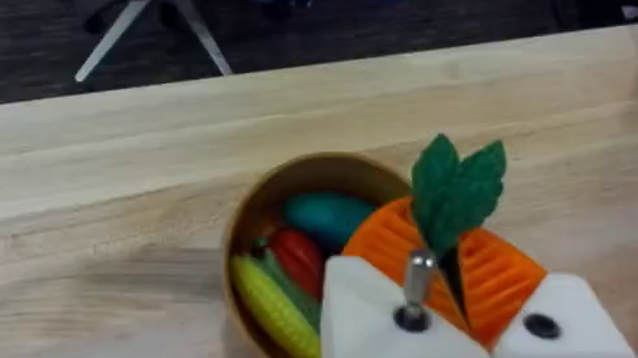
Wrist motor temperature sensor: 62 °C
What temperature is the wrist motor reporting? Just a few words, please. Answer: 62 °C
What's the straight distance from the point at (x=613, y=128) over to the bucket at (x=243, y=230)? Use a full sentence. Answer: The straight-line distance between the point at (x=613, y=128) and the bucket at (x=243, y=230) is 403 millimeters.
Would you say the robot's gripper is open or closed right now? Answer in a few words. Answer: Partly open, fingers apart
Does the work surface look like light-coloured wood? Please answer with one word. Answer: Yes
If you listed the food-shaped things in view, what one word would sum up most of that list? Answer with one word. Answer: Vegetables
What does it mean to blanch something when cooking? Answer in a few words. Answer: Boil briefly, then chill quickly
